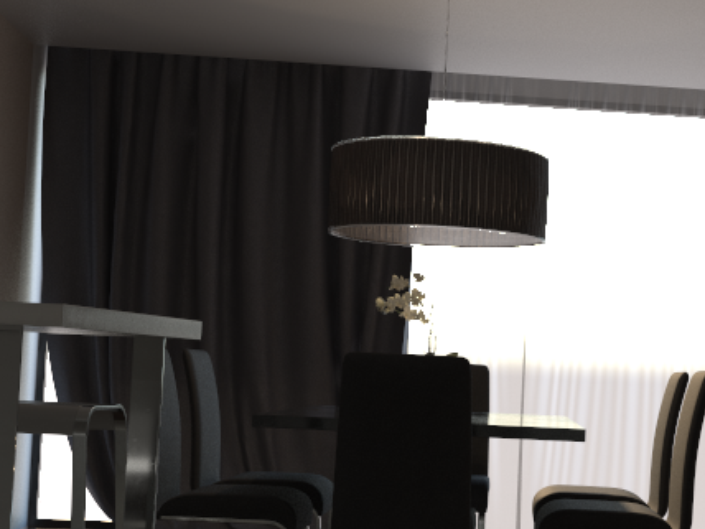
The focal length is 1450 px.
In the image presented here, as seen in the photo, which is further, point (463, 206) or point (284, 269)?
point (284, 269)

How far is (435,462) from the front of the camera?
4.23 m

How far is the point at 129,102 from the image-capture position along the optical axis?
25.9 feet

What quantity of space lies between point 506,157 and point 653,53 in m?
2.17

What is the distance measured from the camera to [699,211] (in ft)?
26.3

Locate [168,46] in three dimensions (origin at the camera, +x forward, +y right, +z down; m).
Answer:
(7.54, -0.91, -1.09)

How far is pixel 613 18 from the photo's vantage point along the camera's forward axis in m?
6.30

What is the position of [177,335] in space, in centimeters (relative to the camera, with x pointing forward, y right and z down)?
(310, -36, 15)

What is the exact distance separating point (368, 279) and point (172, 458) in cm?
302

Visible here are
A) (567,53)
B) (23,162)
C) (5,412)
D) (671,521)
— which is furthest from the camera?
(23,162)

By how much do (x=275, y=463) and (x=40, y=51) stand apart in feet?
8.11

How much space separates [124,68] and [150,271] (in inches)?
42.8

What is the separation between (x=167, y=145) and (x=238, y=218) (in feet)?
1.72

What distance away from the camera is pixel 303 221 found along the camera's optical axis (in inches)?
309

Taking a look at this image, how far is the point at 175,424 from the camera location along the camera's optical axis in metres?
5.13

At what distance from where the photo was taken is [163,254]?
7.80 metres

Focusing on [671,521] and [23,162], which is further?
[23,162]

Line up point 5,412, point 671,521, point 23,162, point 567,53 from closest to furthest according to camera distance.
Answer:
point 5,412 → point 671,521 → point 567,53 → point 23,162

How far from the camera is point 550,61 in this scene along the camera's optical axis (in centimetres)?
722

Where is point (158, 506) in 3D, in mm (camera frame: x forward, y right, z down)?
(4882, -633, 802)

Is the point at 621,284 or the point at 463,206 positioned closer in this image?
the point at 463,206

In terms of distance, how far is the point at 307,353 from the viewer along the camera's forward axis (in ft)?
25.7

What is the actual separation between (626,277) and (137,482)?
5266 millimetres
